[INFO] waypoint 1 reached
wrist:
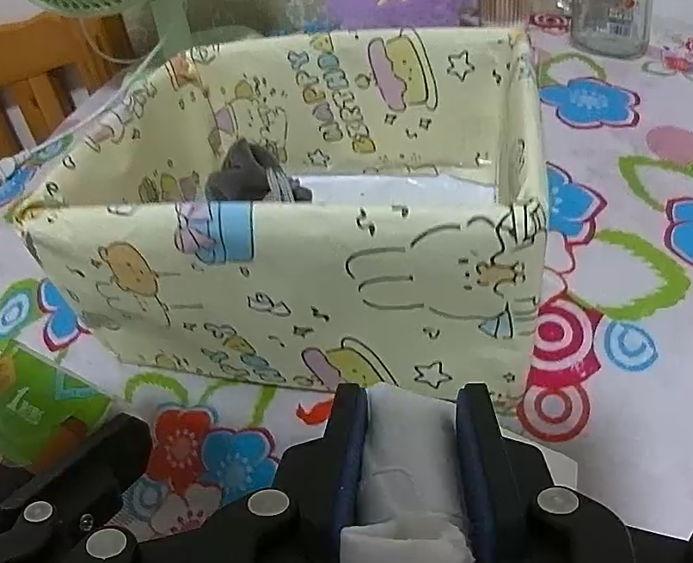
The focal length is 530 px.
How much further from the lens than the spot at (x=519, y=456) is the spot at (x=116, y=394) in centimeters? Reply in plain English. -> The camera's distance to the spot at (x=116, y=394) is greater than its distance to the spot at (x=519, y=456) by 14.6 cm.
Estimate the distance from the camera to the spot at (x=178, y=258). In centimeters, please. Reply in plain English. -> The z-distance from the camera to the spot at (x=178, y=258) is 16.8 cm.
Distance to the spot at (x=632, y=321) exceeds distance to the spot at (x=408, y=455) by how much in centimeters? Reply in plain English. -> The range offset of the spot at (x=632, y=321) beyond the spot at (x=408, y=455) is 11.1 cm.
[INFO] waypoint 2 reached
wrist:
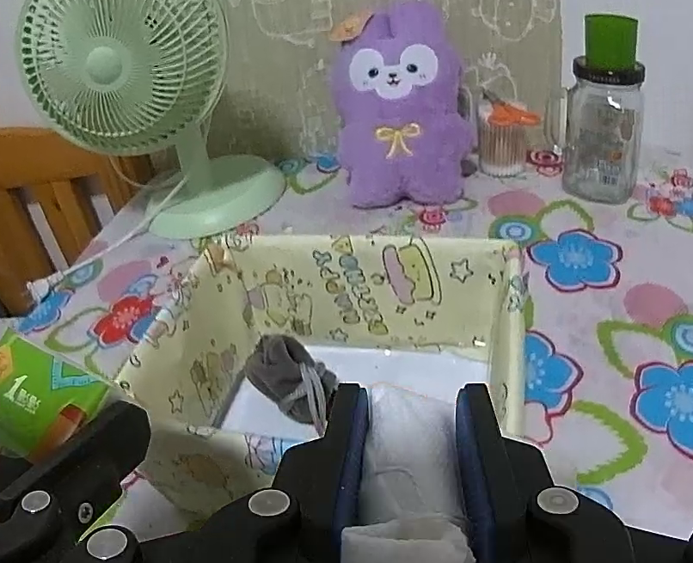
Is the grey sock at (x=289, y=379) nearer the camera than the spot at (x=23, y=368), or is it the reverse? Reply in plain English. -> Weighing the grey sock at (x=289, y=379) against the spot at (x=23, y=368) for camera distance, the nearer is the spot at (x=23, y=368).
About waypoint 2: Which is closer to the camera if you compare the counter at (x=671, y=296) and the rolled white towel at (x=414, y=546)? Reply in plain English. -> Out of the counter at (x=671, y=296) and the rolled white towel at (x=414, y=546), closest to the camera is the rolled white towel.
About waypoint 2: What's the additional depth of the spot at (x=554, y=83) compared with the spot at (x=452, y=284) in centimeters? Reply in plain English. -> How much farther the spot at (x=554, y=83) is than the spot at (x=452, y=284) from the camera: 24.4 cm.
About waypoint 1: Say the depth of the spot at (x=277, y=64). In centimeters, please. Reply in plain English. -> The spot at (x=277, y=64) is at a depth of 27.2 cm.
